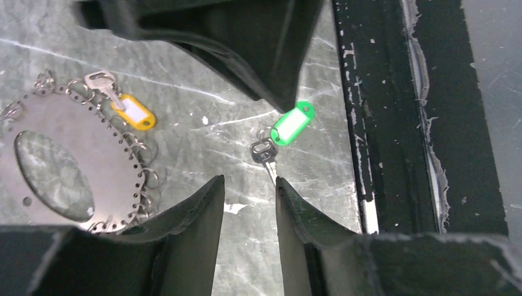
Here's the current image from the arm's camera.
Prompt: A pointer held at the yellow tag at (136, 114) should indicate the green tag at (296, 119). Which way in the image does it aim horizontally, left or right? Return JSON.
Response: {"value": "right"}

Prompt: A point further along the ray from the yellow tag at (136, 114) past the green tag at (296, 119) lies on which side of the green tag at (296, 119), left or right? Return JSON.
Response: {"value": "right"}

